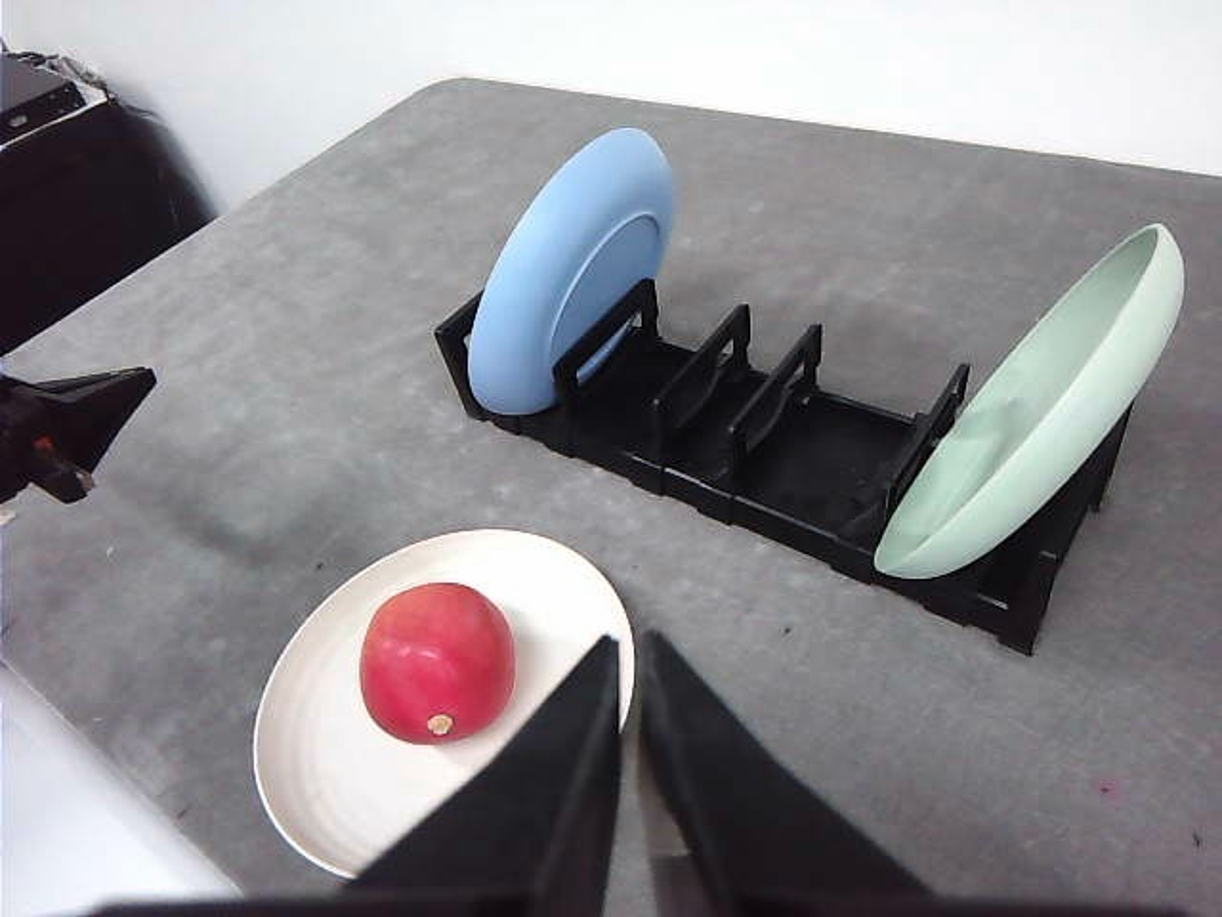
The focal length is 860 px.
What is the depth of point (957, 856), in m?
0.376
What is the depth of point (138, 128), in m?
1.597
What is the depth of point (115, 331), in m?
0.796
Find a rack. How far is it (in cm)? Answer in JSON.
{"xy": [787, 459], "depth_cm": 54.4}
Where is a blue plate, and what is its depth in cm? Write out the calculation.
Location: (592, 237)
Opposite edges: (473, 390), (661, 152)
Size in pixels = √((661 − 473)² + (390 − 152)²) = 303 px
True size ≈ 18.6 cm
Depth = focal length × true size ÷ size in pixels = 860 × 18.6 ÷ 303 = 52.8 cm
